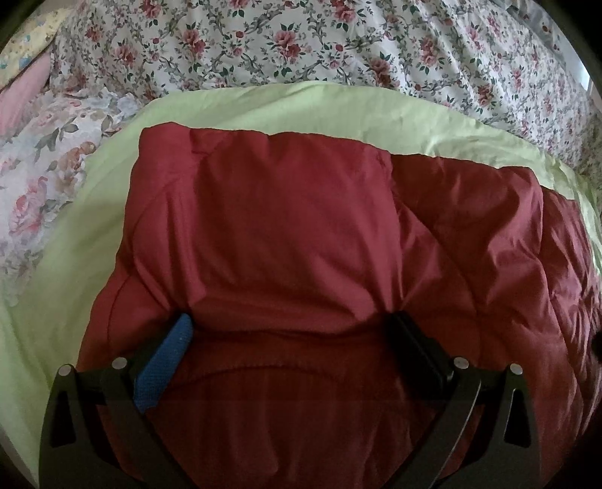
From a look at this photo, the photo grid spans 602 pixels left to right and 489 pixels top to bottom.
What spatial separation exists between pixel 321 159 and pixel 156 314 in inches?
4.27

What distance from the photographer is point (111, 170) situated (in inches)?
9.64

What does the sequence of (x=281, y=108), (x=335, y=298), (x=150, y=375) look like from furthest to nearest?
(x=281, y=108) > (x=335, y=298) > (x=150, y=375)

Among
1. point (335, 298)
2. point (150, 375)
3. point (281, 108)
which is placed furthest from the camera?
point (281, 108)

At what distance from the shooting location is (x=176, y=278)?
9.8cm

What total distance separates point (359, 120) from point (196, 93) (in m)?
0.256

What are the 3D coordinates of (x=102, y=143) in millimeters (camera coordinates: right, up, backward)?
(-321, 175, -269)

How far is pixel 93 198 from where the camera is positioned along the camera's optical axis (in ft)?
0.744

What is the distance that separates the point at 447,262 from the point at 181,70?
0.439 m

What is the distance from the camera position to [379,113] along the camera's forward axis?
0.263 metres

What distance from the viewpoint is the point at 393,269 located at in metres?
0.103

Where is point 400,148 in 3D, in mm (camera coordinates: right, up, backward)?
(138, 122, -250)

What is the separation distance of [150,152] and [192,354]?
10.4 cm

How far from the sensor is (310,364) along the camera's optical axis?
0.089 metres

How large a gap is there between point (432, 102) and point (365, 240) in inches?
14.13

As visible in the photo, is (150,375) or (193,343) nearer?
(150,375)

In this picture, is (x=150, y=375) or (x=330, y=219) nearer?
(x=150, y=375)

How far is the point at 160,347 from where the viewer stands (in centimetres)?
7.4

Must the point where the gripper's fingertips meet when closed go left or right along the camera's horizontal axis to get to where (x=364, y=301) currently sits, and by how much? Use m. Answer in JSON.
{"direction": "right", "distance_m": 0.033}

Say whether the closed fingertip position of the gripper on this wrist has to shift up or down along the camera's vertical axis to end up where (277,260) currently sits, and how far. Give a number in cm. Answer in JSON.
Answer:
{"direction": "up", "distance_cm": 2.9}

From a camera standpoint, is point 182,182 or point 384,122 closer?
point 182,182

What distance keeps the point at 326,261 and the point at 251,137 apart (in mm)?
74

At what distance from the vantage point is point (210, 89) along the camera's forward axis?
1.023 ft

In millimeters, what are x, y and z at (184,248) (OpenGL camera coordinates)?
(-48, -1, -98)

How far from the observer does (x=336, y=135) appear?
251mm

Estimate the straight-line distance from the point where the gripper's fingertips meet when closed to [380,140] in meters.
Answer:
0.235

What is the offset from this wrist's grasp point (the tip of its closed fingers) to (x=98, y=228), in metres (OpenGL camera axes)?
(-0.229, 0.056, -0.076)
